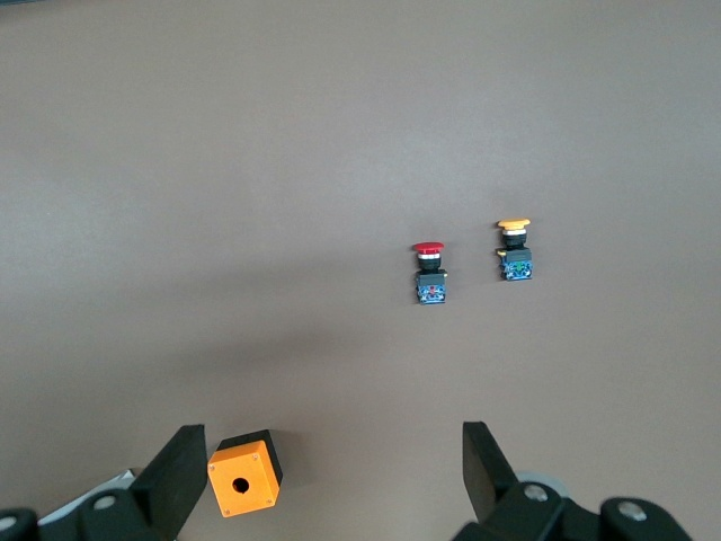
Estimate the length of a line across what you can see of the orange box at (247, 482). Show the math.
Real size ≈ 9.5 cm
Edges: (236, 438), (254, 510)
Apparent size = √((254 - 236)² + (510 - 438)²) = 74 px
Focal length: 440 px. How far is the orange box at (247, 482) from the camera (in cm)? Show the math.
Depth = focal length × real size / apparent size = 440 × 9.5 / 74 = 56.5 cm
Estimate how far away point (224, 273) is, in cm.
58.5
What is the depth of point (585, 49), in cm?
54.1
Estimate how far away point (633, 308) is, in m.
0.588
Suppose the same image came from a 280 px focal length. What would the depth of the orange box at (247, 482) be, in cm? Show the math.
Depth = focal length × real size / apparent size = 280 × 9.5 / 74 = 35.9 cm
